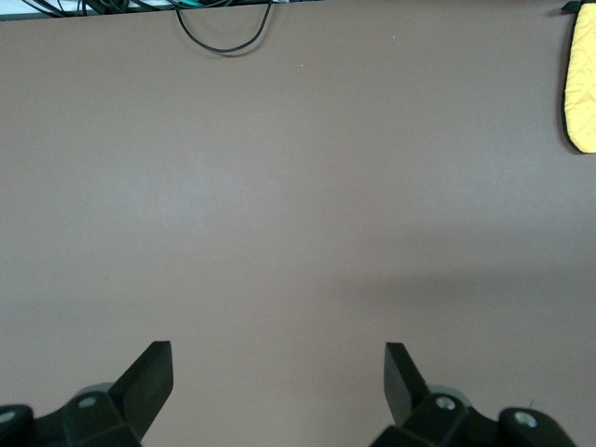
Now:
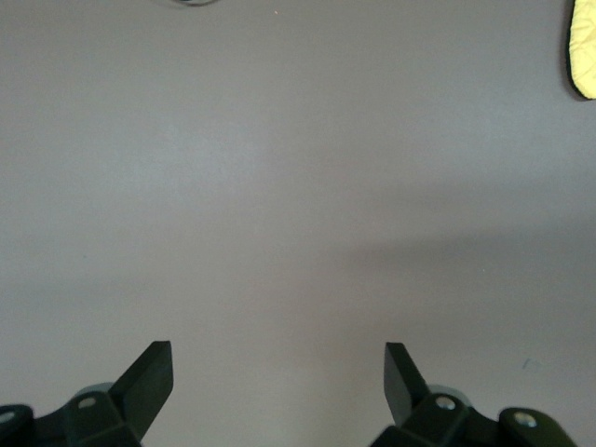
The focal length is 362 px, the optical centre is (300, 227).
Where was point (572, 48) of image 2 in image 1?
[567, 108]
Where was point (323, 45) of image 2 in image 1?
[343, 95]
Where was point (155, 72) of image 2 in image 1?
[189, 112]
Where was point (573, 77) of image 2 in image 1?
[569, 133]
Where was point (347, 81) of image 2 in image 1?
[364, 128]
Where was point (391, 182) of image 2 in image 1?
[402, 220]
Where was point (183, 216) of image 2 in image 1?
[205, 245]
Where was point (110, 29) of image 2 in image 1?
[151, 73]
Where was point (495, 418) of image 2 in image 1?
on the gripper
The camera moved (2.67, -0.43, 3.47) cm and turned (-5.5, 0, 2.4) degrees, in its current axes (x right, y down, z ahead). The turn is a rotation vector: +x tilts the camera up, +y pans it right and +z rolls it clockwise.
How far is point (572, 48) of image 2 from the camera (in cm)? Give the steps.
Same point in image 1: (567, 108)
Lens distortion: small
Without the rotation = (567, 108) rotated by (5.5, 0, -2.4) degrees = (571, 56)
Disparity in y = 56 - 48 = 8 px, too small to triangulate
Estimated depth ≈ 50.9 cm
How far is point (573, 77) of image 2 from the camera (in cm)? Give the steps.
Same point in image 1: (569, 133)
Lens distortion: small
Without the rotation = (569, 133) rotated by (5.5, 0, -2.4) degrees = (573, 83)
Disparity in y = 83 - 77 = 6 px, too small to triangulate
Estimated depth ≈ 51.3 cm
